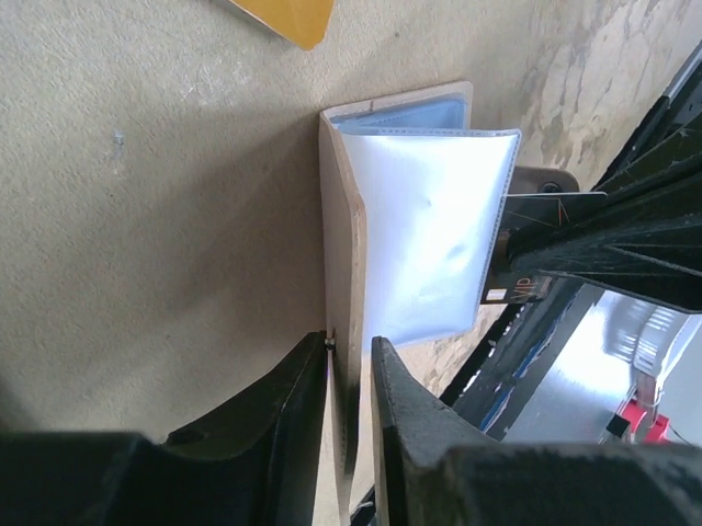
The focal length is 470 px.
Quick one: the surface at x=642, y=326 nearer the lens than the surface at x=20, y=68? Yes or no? no
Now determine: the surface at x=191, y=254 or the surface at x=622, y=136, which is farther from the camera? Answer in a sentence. In this photo, of the surface at x=191, y=254 and the surface at x=622, y=136, the more distant one is the surface at x=622, y=136.
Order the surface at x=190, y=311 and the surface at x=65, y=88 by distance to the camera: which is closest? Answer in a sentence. Of the surface at x=190, y=311 and the surface at x=65, y=88, nearest the camera position is the surface at x=65, y=88.
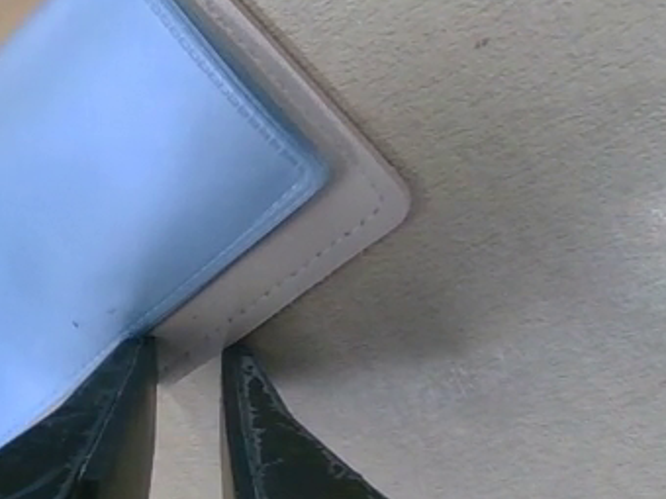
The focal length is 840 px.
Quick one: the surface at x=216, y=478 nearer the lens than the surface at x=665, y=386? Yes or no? no
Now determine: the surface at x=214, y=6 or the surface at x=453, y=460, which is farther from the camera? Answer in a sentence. In this photo, of the surface at x=214, y=6 and the surface at x=453, y=460, the more distant one is the surface at x=453, y=460.
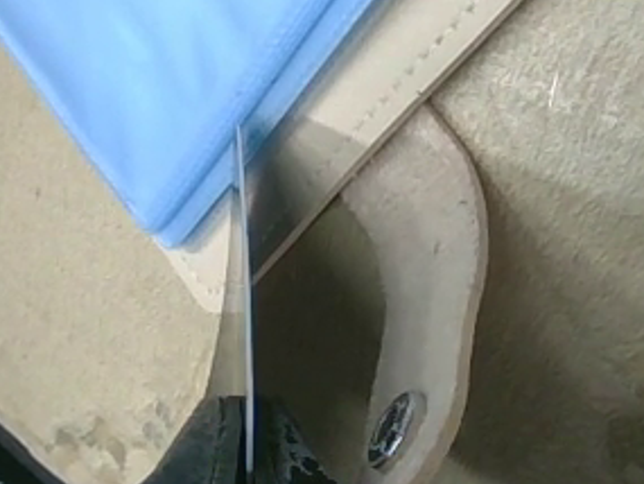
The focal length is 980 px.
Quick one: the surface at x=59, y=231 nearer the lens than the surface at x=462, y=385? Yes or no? no
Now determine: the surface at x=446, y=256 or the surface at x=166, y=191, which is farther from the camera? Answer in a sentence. In this photo, of the surface at x=446, y=256 and the surface at x=166, y=191, the more distant one is the surface at x=166, y=191.
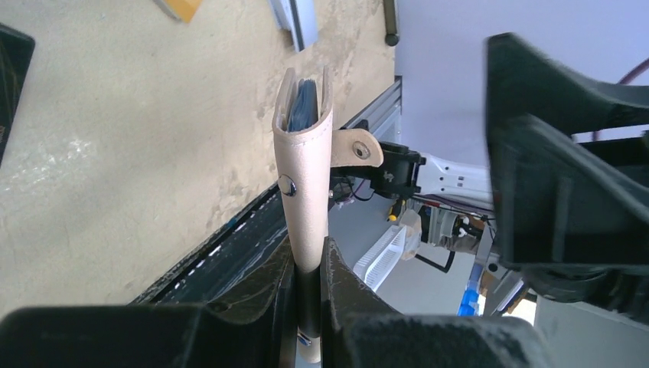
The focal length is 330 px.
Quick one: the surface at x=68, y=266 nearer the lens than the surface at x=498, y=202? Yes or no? no
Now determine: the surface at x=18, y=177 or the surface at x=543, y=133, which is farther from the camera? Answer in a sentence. In this photo, of the surface at x=18, y=177 and the surface at x=543, y=133, the more distant one is the surface at x=18, y=177.
